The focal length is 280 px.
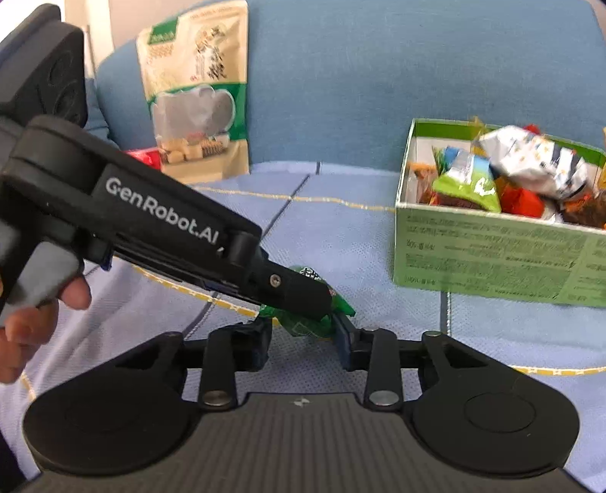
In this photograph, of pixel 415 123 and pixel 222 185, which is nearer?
pixel 415 123

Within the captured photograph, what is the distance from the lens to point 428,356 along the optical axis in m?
0.076

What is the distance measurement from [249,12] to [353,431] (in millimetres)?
507

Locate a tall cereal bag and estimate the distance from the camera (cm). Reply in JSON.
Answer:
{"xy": [195, 93], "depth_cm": 35.8}

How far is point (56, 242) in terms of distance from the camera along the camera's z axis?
80mm

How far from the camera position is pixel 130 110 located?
19.16 inches

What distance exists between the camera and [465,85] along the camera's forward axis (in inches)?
10.49

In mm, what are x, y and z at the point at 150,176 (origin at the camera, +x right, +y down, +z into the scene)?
(-43, -20, 70)

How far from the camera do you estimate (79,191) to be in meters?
0.061

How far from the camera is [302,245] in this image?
0.793 feet

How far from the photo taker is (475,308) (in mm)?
161

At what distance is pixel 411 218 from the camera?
16.6 cm

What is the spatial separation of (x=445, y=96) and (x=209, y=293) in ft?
1.107

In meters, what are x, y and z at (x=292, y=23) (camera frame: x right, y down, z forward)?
(-0.015, -0.322, 0.320)

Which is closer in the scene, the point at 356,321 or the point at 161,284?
the point at 356,321

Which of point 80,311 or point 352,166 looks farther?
point 352,166

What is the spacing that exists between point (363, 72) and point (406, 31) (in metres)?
0.086

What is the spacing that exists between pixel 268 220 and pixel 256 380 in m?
0.168
